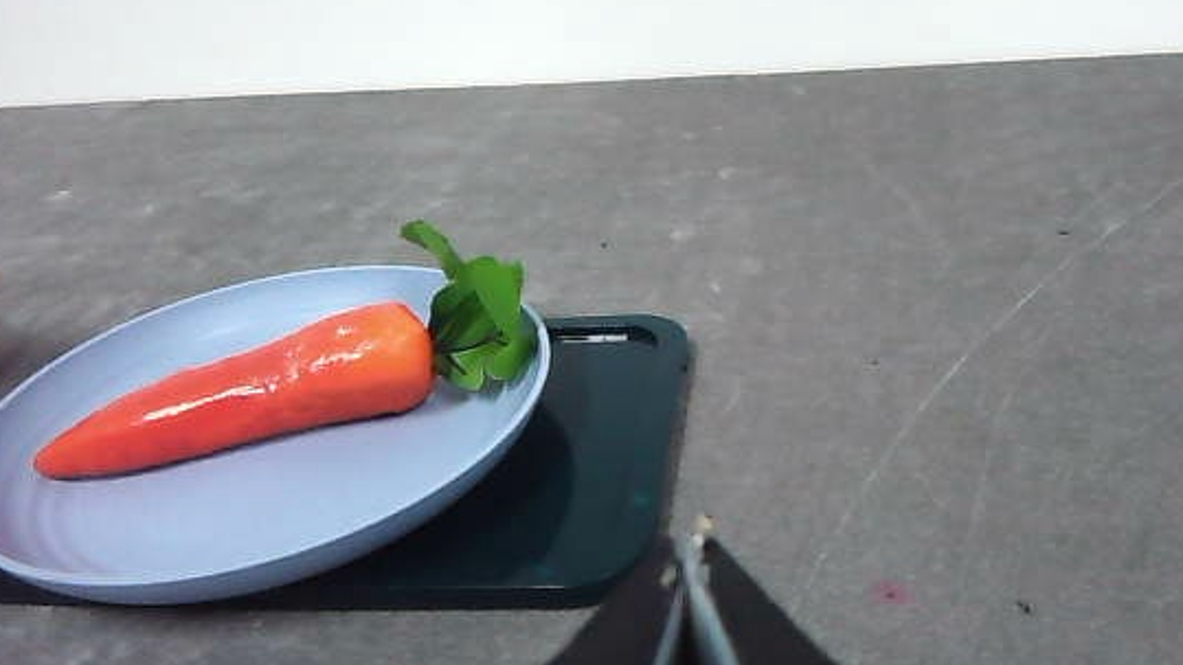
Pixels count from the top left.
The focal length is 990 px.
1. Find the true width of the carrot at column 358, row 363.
Roughly 0.031 meters
